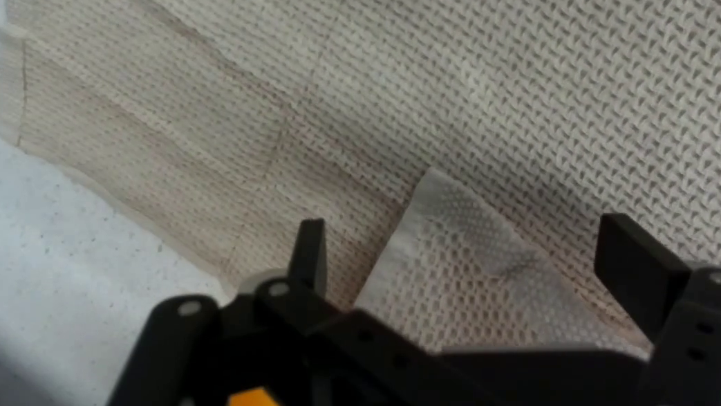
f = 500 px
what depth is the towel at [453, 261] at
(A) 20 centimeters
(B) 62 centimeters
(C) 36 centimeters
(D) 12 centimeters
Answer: A
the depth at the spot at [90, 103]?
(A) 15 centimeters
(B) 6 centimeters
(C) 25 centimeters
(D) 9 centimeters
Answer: C
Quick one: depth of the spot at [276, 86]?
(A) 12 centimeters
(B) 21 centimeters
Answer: B
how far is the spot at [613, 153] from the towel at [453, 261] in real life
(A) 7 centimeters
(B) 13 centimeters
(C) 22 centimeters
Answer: A
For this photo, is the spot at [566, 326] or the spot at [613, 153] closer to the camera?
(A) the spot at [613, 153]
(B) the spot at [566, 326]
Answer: A
